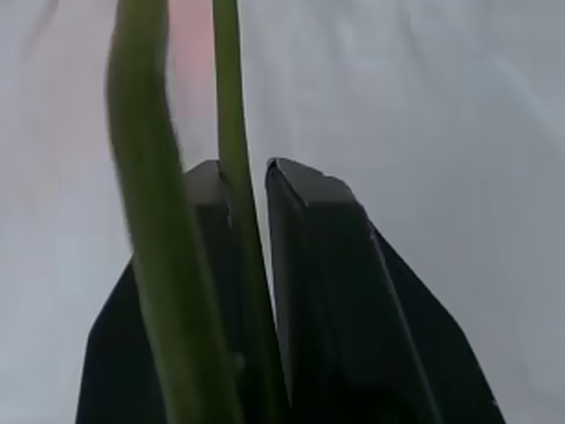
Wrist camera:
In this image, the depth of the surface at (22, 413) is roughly 0.208 metres.
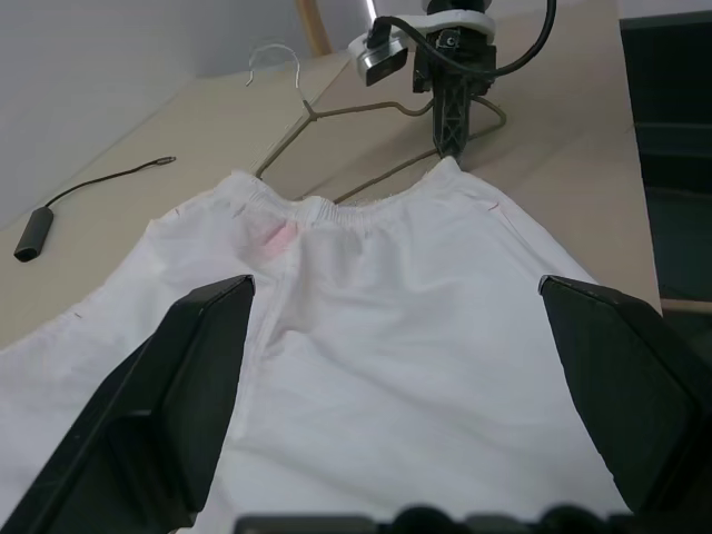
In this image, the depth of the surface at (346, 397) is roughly 0.244 metres.
